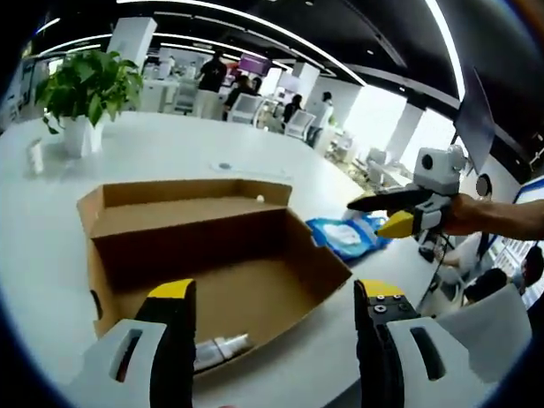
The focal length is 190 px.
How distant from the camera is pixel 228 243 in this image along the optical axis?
268mm

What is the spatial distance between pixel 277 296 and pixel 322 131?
382.5 centimetres

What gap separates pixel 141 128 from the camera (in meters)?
0.573

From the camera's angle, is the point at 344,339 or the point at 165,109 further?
the point at 165,109

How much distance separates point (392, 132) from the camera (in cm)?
378.8

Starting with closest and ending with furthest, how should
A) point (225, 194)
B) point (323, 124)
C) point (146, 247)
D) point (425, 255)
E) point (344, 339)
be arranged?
point (146, 247) → point (344, 339) → point (225, 194) → point (425, 255) → point (323, 124)

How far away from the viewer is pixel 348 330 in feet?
0.783

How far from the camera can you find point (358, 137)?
179.25 inches

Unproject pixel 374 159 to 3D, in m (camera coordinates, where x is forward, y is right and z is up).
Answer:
(3.634, 2.290, 0.987)

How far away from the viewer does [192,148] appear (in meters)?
0.569

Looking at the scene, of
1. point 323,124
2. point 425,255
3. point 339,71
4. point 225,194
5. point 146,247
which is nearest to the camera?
point 146,247

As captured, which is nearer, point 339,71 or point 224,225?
point 224,225

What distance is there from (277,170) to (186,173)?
0.331 metres

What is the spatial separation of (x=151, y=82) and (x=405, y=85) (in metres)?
5.267

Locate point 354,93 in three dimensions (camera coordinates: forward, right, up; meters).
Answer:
(4.532, 2.485, 3.349)

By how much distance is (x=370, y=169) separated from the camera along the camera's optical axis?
3395 mm

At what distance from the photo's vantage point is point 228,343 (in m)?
0.158

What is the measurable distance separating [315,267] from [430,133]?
16.191 feet

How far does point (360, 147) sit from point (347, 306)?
4.948 m

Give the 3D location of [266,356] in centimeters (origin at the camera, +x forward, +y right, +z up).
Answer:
(17.9, -0.9, -19.4)

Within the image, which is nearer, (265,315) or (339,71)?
(265,315)

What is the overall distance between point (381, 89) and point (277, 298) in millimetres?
5789

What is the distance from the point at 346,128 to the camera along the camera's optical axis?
4820 mm
